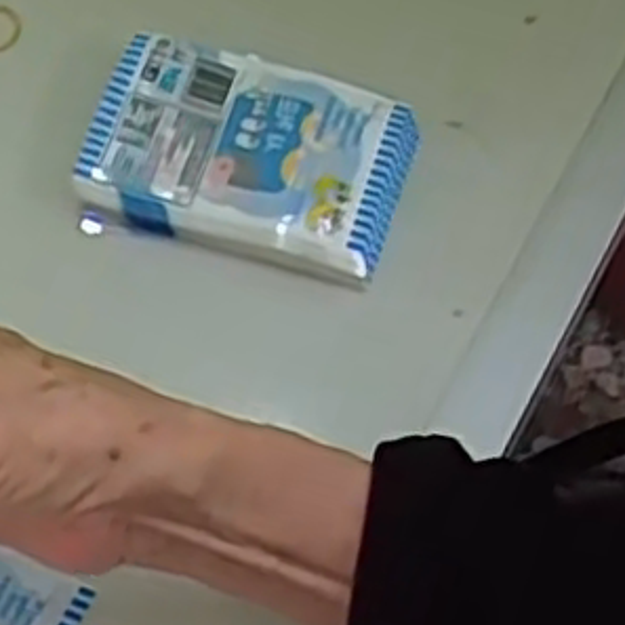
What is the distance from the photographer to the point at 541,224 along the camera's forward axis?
0.471m

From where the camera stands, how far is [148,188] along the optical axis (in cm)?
45.1

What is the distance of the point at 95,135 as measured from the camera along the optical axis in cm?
45.7

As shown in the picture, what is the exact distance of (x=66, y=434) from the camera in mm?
319

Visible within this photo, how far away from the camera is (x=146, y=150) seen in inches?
18.01

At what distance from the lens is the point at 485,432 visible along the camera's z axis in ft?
1.498

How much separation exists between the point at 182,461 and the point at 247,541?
3.0cm

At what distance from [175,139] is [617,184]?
0.517 ft

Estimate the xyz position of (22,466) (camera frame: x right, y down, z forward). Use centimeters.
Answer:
(-7.1, 3.8, 31.4)

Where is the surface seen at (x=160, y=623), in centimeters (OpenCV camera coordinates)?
(-4.5, 9.3, 38.2)

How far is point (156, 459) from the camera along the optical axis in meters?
0.328

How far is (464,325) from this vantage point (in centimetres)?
44.6

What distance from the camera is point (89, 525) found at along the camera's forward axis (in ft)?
1.094

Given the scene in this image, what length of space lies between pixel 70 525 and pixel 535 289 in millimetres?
195

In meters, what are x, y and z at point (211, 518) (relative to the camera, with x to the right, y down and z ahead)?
(-0.026, 0.054, 0.338)

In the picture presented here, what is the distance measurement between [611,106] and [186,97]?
15.5 cm
